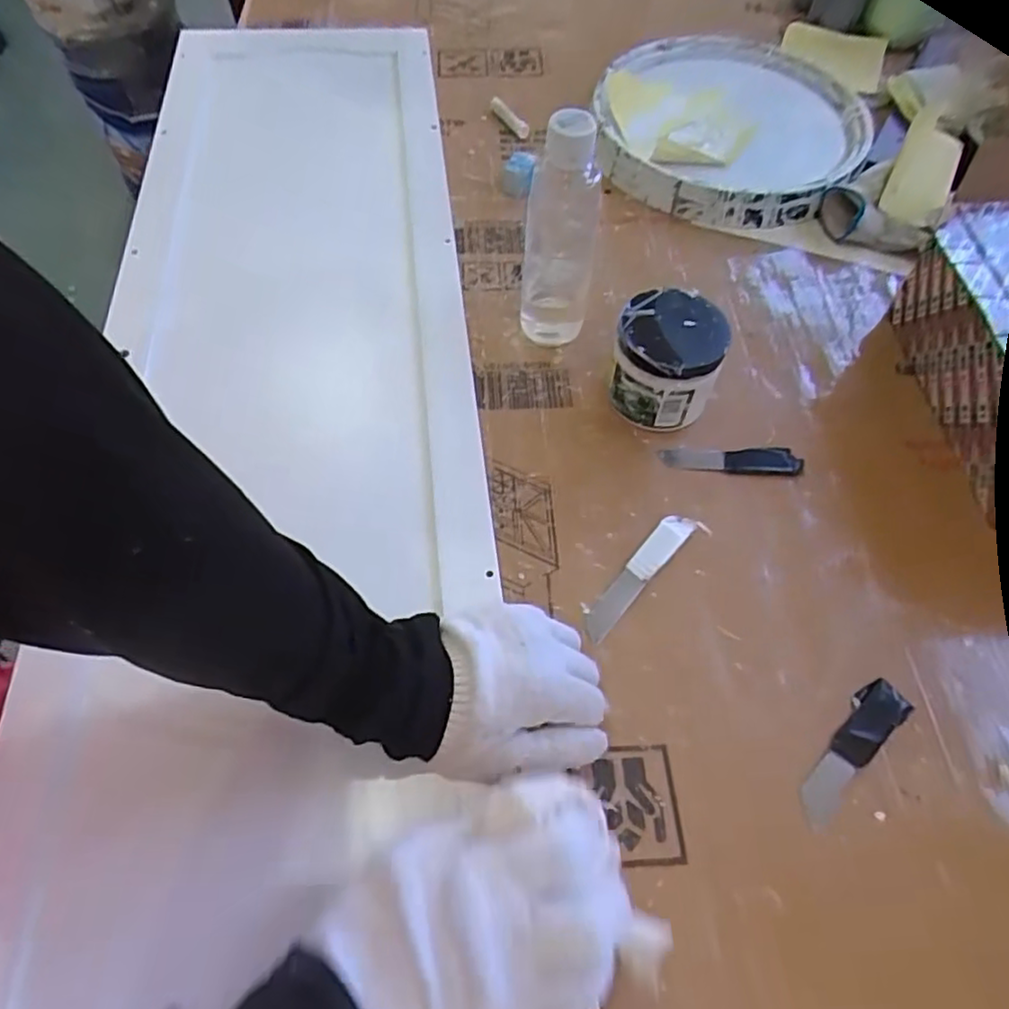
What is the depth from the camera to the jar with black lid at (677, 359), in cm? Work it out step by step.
Edge pixels: (667, 287), (667, 432)
Physical size parallel to the image plane: about 11.1 cm
Apparent size = 432 - 287 = 145 px
Focal length: about 670 px
Distance from the camera = focal length * physical size / apparent size = 670 * 11.1 / 145 = 51.3 cm
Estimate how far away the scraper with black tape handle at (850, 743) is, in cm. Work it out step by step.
Edge pixels: (897, 690), (804, 812)
Physical size parallel to the image plane: about 9.1 cm
Apparent size = sqrt((897 - 804)^2 + (812 - 690)^2) = 153 px
Distance from the camera = focal length * physical size / apparent size = 670 * 9.1 / 153 = 39.8 cm
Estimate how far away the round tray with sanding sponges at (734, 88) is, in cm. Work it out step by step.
Edge pixels: (598, 133), (874, 133)
Physical size parallel to the image plane: about 28.7 cm
Apparent size = 874 - 598 = 276 px
Distance from the camera = focal length * physical size / apparent size = 670 * 28.7 / 276 = 69.7 cm
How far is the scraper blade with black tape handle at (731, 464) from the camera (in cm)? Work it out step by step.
Edge pixels: (663, 462), (804, 462)
Physical size parallel to the image plane: about 10.8 cm
Apparent size = 804 - 663 = 141 px
Distance from the camera = focal length * physical size / apparent size = 670 * 10.8 / 141 = 51.3 cm
